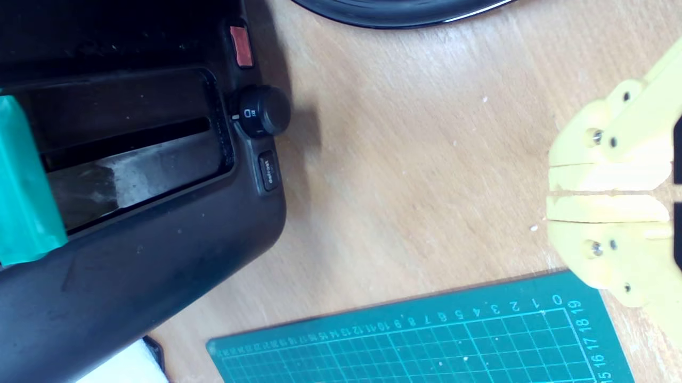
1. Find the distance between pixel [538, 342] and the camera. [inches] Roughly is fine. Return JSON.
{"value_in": 11}
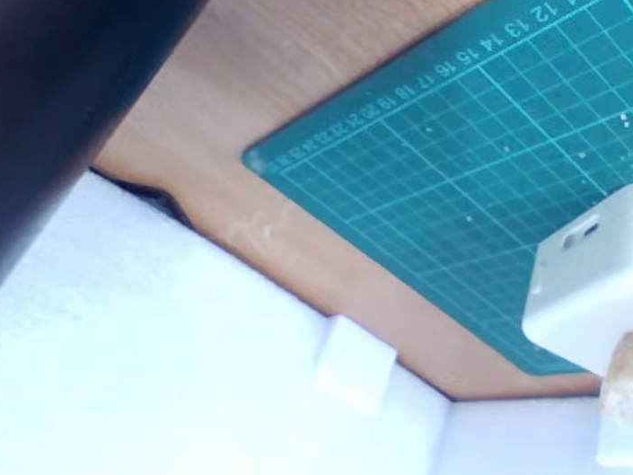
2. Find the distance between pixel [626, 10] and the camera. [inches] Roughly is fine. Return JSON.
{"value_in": 10}
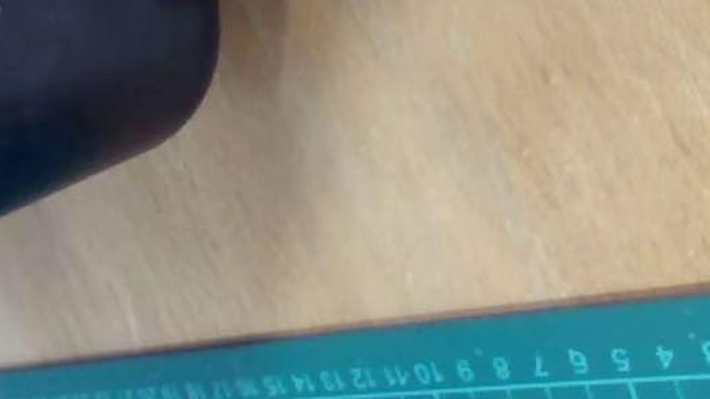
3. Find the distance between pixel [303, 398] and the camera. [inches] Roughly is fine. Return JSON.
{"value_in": 16}
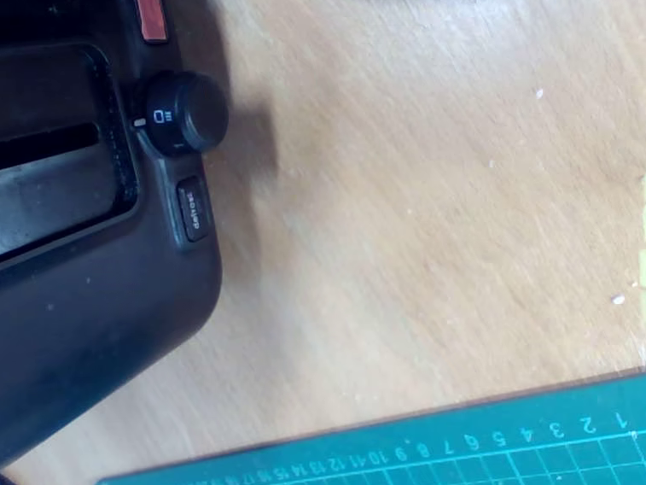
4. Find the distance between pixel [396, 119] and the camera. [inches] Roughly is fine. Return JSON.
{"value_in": 12}
